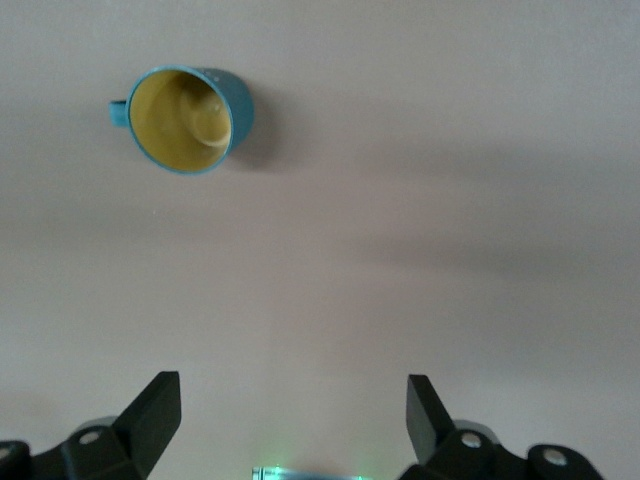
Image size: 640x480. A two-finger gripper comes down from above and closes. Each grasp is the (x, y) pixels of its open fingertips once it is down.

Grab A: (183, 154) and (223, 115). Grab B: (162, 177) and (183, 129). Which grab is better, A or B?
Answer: B

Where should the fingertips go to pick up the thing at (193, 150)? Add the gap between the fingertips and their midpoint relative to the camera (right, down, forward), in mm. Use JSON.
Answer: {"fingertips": [[161, 176], [195, 137]], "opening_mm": 51, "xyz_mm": [-127, -74, 339]}

